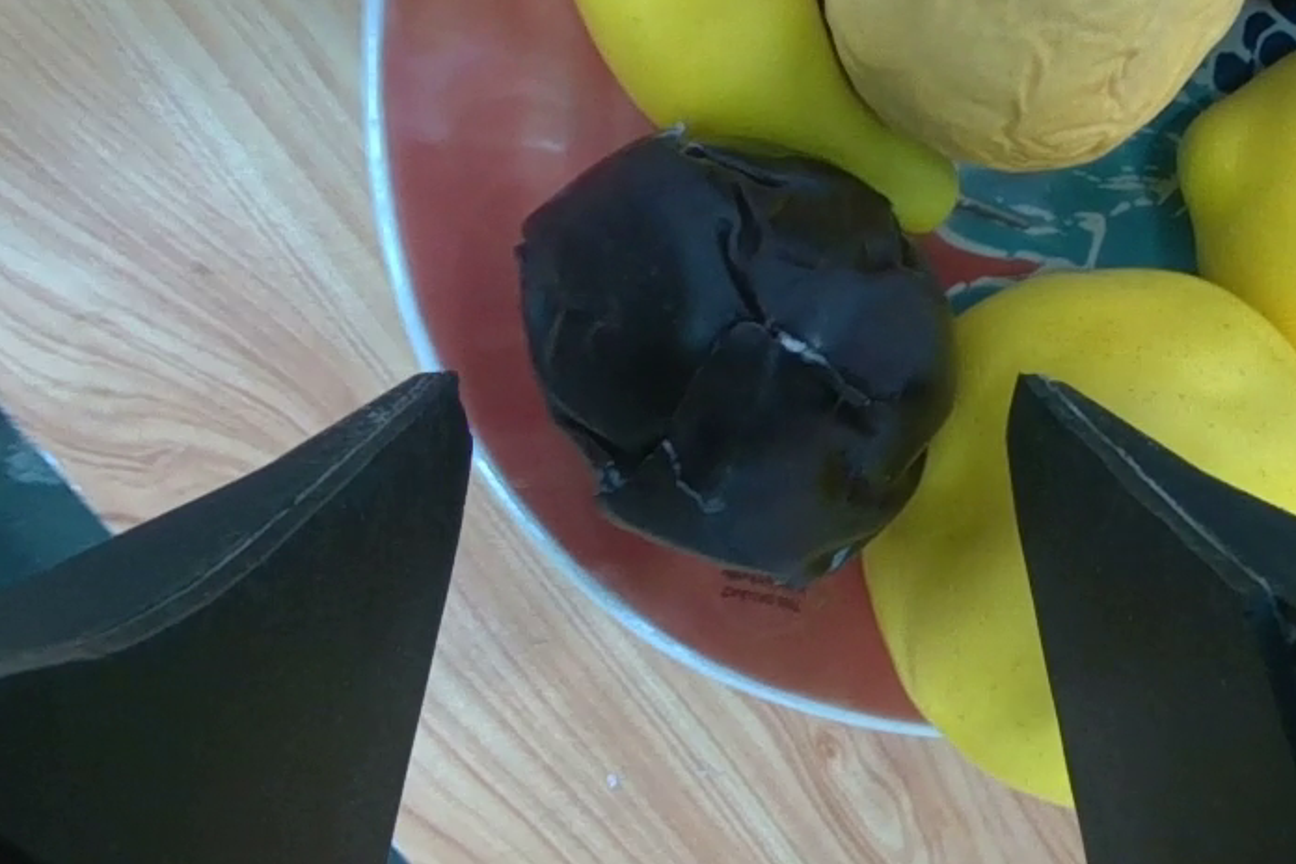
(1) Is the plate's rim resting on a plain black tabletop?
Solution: No, the surface is light wood-grain.
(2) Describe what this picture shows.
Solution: Two dark gripper jaws are open around a wrinkled, dark round object on a colourful plate with yellow fruit-like items and a tan round object, on a wood-grain surface.
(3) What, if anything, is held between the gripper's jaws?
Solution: The jaws are open and don't appear to be gripping anything.
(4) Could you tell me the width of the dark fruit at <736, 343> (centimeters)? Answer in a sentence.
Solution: The dark fruit at <736, 343> is approximately 5.2cm in width.
